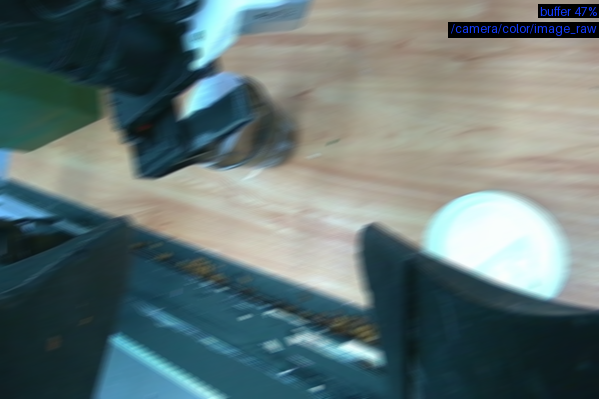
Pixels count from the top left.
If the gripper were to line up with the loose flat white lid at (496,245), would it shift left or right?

right

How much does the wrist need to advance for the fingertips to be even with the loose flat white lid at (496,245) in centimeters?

6.6 cm

